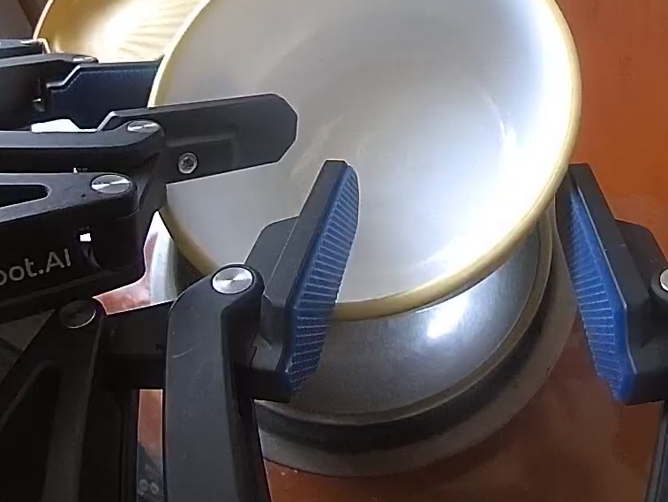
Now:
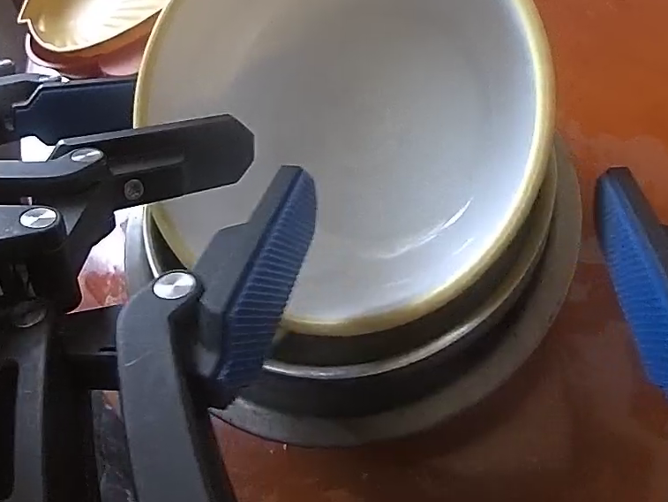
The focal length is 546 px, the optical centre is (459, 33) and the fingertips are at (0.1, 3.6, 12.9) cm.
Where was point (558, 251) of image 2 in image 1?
[559, 311]
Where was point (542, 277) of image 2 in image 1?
[543, 330]
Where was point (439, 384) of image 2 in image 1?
[440, 426]
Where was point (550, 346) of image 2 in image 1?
[545, 393]
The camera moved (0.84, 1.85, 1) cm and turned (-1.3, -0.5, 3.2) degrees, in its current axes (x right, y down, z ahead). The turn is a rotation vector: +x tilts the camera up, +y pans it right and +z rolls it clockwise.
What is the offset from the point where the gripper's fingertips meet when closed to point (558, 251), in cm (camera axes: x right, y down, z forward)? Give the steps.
In image 1: (559, 311)
Lens distortion: too large to triangulate
Estimated depth ~ 14.0 cm
Right of the camera ~ 2.7 cm
Down from the camera ~ 6.0 cm
From the fingertips = (right, down, depth) - fingertips = (2.7, 6.0, 14.0) - (0.1, 3.6, 12.9) = (2.6, 2.4, 1.1) cm
Would closing now pinch that exact spot? no
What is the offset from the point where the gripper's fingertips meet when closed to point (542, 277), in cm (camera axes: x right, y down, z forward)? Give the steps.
In image 1: (543, 330)
Lens distortion: too large to triangulate
Estimated depth ~ 13.5 cm
Right of the camera ~ 2.2 cm
Down from the camera ~ 6.5 cm
From the fingertips = (right, down, depth) - fingertips = (2.2, 6.5, 13.5) - (0.1, 3.6, 12.9) = (2.1, 2.9, 0.6) cm
Would closing now pinch that exact spot? no
